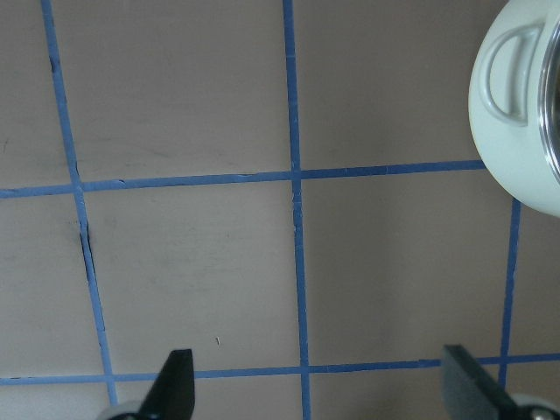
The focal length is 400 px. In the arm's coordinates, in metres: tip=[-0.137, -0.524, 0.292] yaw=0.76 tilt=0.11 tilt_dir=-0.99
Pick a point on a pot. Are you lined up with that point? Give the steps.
Pot: pixel (517, 114)
Where the gripper would land: (298, 207)
Offset right in the picture ≈ 0.170 m
Offset up in the picture ≈ 0.096 m
Picture right, in the arm's axes = (cos(yaw), sin(yaw)) = (cos(0.76), sin(0.76)) = (0.725, 0.689)
Picture up, in the arm's axes = (-sin(yaw), cos(yaw)) = (-0.689, 0.725)
Move = offset right × picture right + offset up × picture up = 0.170 × (0.725, 0.689) + 0.096 × (-0.689, 0.725) = (0.057, 0.187) m
New position = tip + move = (-0.137, -0.524) + (0.057, 0.187) = (-0.080, -0.337) m
Length of the move = √(0.057² + 0.187²) = 0.195 m
Lined up (within 0.02 m)? 0.195 ≥ 0.02, so no
